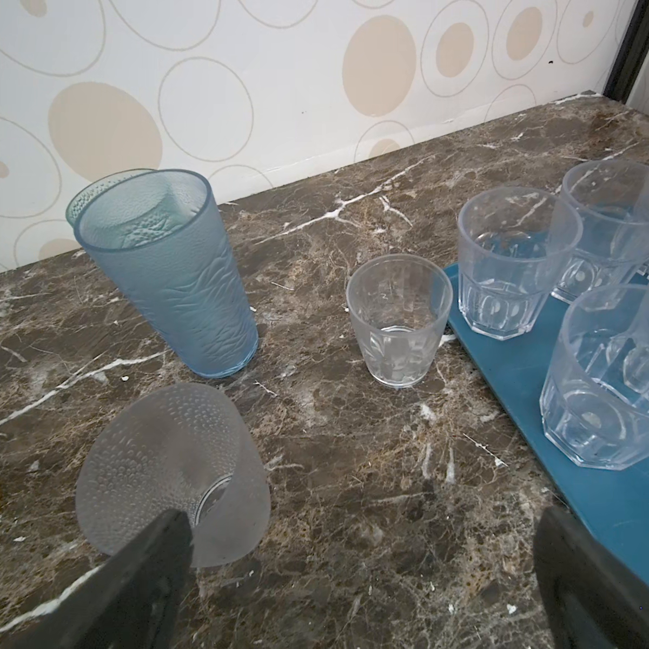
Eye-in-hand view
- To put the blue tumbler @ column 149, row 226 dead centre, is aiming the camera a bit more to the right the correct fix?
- No
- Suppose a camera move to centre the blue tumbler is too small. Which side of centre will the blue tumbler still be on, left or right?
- Left
